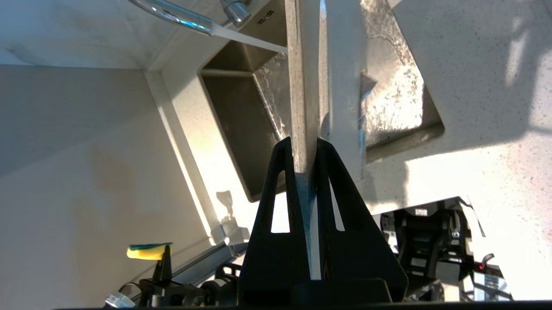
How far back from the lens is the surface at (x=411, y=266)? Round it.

~110 centimetres

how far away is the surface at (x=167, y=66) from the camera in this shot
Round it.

~100 centimetres

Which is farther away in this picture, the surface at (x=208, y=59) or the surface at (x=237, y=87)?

the surface at (x=237, y=87)

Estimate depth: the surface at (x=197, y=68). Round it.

~89 centimetres

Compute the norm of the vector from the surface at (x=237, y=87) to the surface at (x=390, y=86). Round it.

~52 centimetres

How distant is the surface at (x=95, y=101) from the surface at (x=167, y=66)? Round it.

~30 centimetres

